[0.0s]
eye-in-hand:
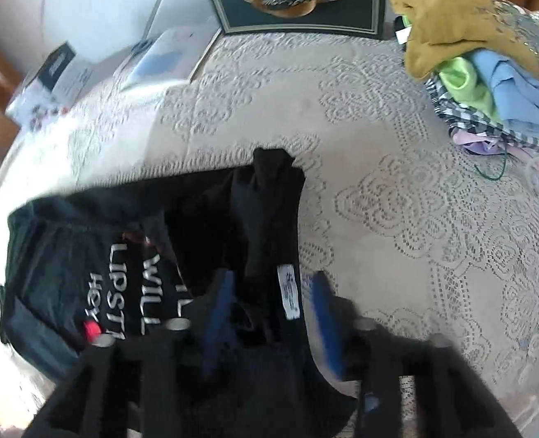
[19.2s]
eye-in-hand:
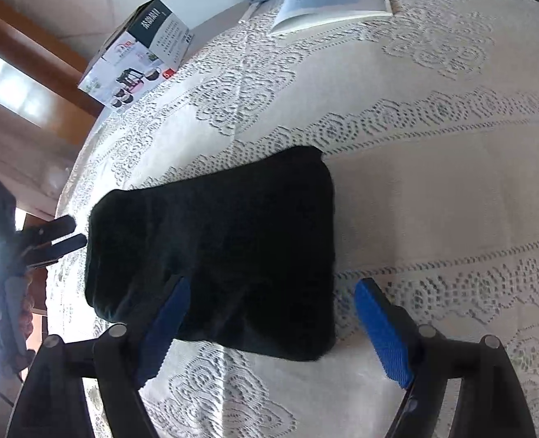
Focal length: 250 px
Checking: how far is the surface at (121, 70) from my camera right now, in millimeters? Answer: Approximately 360 millimeters.
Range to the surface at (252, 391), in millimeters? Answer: Approximately 156 millimeters.
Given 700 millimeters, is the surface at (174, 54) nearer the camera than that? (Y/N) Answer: Y.
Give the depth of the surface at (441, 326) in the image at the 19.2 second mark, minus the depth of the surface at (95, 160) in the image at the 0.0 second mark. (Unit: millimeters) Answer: -212 millimeters.
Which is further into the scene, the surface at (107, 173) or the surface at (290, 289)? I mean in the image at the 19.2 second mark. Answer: The surface at (107, 173).
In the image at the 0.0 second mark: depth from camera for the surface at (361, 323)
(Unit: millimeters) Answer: Approximately 77 millimeters.
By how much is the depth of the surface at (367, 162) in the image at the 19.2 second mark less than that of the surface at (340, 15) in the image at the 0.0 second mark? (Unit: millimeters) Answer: 111 millimeters.
